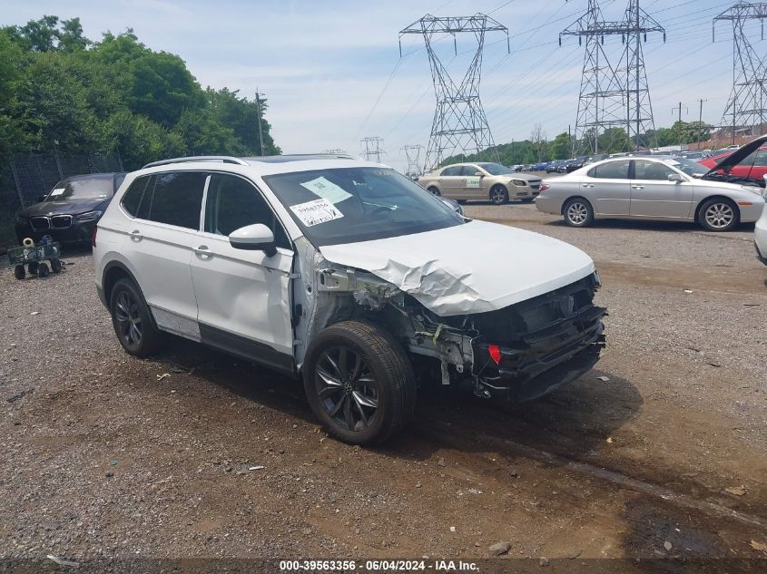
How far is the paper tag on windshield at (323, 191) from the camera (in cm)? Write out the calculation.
Endpoints: (300, 184), (352, 196)
Real span ≈ 41.6 cm
Span in the image = √((352 - 300)² + (196 - 184)²) = 53 px
Focal length ≈ 640 px
Depth = focal length × real span / span in the image = 640 × 41.6 / 53 = 502.3 cm
